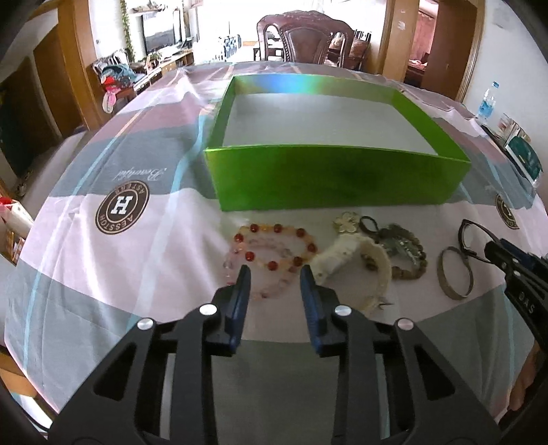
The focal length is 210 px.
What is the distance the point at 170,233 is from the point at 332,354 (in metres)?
0.173

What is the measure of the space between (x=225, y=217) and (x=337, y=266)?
0.363 ft

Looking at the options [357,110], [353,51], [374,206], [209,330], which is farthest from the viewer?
[353,51]

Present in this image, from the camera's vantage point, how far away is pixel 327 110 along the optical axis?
0.310 m

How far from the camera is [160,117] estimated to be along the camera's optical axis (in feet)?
1.095

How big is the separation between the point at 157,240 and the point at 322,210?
0.163 meters

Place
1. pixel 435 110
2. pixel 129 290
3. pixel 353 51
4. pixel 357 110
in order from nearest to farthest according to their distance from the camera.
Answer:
pixel 129 290
pixel 357 110
pixel 435 110
pixel 353 51

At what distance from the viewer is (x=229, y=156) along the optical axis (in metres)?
0.145

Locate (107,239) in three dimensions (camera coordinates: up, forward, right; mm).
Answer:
(-24, 175, -181)

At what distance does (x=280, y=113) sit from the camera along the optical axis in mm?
312

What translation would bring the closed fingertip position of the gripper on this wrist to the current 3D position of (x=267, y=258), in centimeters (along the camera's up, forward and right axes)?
(0.1, 4.0, -0.5)

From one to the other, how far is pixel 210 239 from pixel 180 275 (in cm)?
4.2

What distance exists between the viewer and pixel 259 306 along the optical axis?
146mm

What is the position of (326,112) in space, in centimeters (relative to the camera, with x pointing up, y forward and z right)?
(17.4, 31.3, 8.7)

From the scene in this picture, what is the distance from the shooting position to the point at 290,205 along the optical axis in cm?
19.5

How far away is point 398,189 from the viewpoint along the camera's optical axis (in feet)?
0.602

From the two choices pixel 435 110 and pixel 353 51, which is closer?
pixel 435 110

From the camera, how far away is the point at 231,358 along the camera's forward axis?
121 mm

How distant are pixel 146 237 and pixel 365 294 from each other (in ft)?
0.679

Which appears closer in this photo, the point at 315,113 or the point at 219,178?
the point at 219,178

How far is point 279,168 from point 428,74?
11.786ft

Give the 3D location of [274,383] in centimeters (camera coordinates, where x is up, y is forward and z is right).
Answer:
(-11.4, 11.2, 0.0)

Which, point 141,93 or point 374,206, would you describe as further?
point 141,93

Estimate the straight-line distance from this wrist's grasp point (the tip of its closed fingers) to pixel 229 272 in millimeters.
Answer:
47

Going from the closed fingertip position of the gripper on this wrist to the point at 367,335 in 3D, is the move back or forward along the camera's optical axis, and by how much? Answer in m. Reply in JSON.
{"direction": "back", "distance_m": 0.070}

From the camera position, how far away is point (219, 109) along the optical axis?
18.0cm

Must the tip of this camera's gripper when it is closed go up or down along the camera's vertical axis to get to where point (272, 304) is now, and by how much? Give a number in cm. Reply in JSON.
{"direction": "down", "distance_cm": 3.0}
